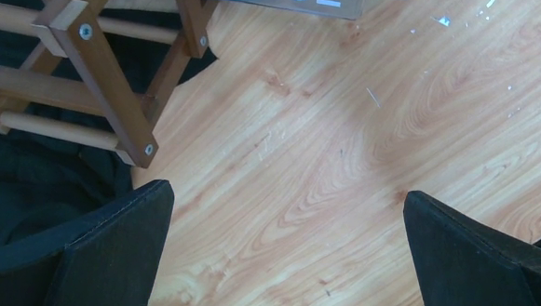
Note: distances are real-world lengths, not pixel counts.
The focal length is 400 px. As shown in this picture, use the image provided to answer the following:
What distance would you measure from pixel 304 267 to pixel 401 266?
0.341 feet

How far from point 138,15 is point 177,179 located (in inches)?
7.13

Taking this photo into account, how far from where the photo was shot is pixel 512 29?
1.133ft

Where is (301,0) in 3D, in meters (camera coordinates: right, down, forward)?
(0.024, -0.117, 0.303)

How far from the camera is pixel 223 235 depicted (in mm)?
462

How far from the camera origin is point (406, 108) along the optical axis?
383 millimetres

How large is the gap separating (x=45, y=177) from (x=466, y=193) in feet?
1.455

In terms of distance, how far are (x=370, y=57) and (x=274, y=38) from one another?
0.096 m

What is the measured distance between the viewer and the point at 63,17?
0.182 meters

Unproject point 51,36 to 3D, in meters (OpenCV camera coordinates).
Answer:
(-0.099, -0.053, 0.184)

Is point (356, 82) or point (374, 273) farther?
point (374, 273)

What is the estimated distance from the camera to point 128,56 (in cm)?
42.1

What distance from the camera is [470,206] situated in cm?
39.0

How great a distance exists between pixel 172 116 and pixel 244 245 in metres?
0.164

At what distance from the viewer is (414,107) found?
0.381 meters

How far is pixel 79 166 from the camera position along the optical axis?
456mm

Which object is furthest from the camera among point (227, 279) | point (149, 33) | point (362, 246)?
point (227, 279)

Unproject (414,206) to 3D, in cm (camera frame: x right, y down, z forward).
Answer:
(4.9, 1.8, 13.5)

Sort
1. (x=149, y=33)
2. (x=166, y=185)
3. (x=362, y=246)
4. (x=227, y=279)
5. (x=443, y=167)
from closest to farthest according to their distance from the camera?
1. (x=166, y=185)
2. (x=149, y=33)
3. (x=443, y=167)
4. (x=362, y=246)
5. (x=227, y=279)

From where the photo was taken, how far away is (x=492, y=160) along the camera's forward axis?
1.231 ft

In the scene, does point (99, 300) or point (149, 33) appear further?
point (149, 33)

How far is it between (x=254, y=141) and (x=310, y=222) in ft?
0.346

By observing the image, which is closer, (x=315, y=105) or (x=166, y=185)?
(x=166, y=185)
